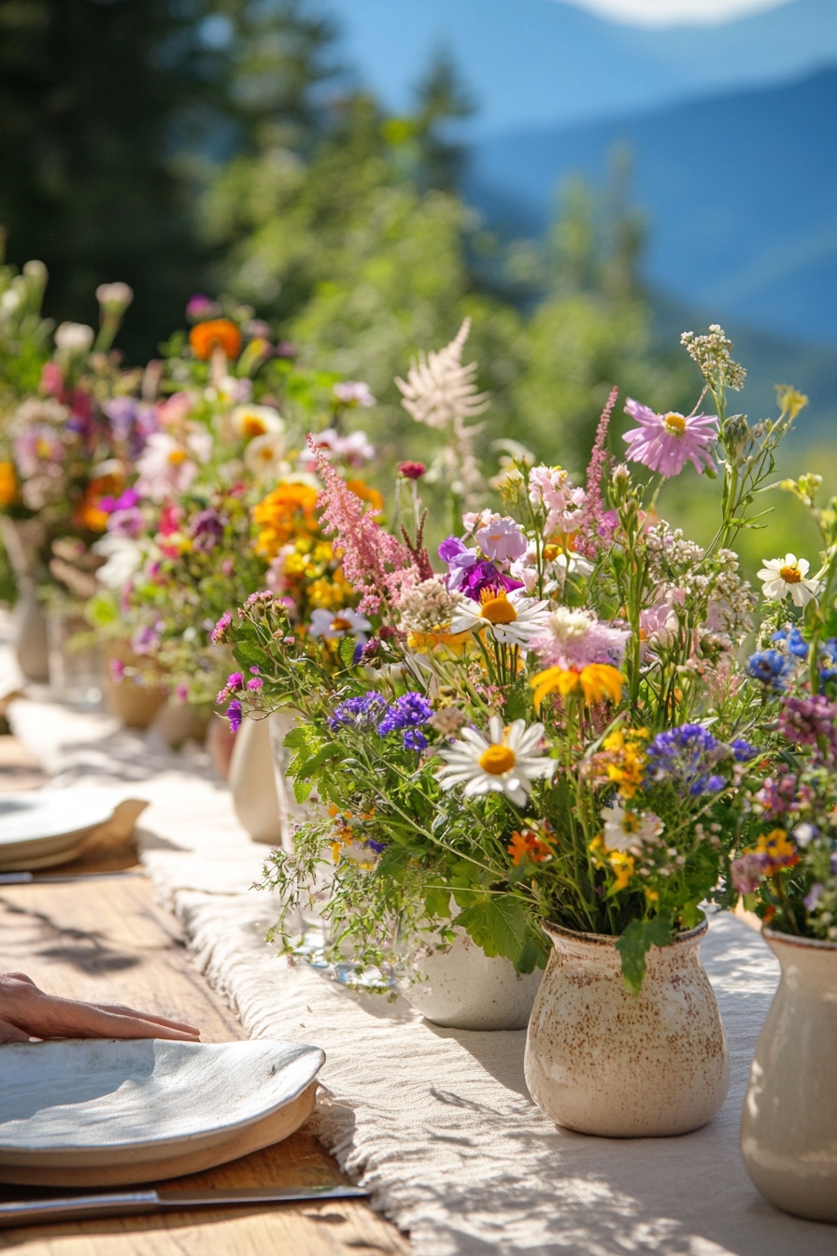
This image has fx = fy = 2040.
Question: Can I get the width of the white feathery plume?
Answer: Roughly 5.6 centimetres

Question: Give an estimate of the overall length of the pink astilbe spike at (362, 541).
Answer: Roughly 11.3 centimetres

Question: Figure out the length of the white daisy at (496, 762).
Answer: Roughly 6.1 centimetres

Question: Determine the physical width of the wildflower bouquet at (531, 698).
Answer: Roughly 31.5 centimetres

